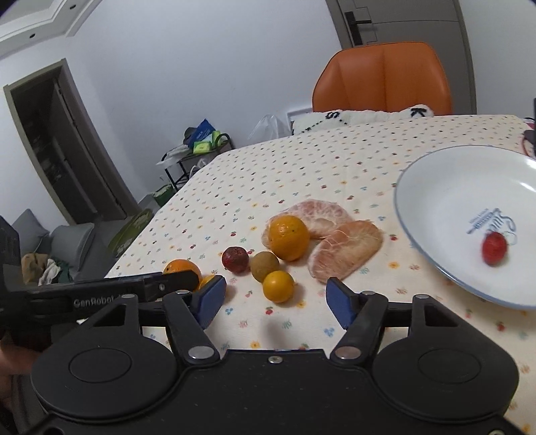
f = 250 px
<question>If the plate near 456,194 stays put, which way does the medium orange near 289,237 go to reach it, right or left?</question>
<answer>right</answer>
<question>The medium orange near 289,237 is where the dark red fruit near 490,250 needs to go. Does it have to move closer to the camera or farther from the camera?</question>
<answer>farther</answer>
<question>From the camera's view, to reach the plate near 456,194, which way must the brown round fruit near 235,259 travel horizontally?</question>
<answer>right</answer>
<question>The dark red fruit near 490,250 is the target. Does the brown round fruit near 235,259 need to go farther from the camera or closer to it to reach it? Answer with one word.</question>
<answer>closer</answer>
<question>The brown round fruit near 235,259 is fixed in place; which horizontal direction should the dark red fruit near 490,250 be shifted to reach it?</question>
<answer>left</answer>
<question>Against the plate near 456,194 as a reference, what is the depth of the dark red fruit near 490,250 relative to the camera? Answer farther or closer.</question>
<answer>closer</answer>
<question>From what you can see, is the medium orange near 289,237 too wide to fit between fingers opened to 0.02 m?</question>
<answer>Yes.</answer>
